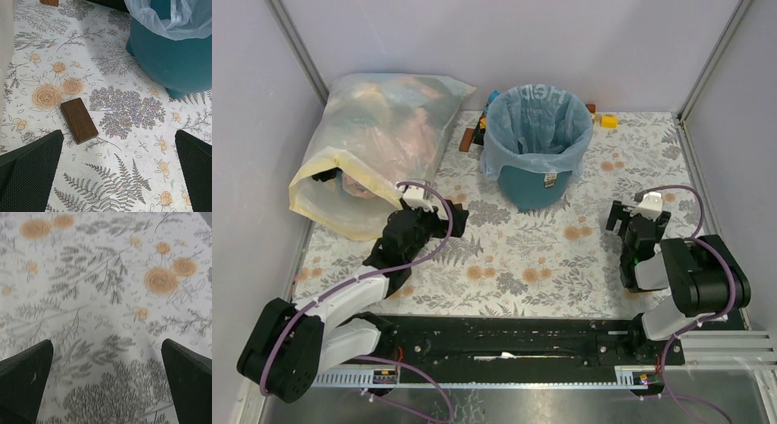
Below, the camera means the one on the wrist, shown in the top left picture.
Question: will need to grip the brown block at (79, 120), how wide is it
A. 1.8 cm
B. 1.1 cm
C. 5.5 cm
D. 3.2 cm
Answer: D

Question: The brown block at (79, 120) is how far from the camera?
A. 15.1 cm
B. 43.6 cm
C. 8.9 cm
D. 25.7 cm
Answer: D

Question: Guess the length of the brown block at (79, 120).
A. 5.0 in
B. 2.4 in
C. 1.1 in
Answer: B

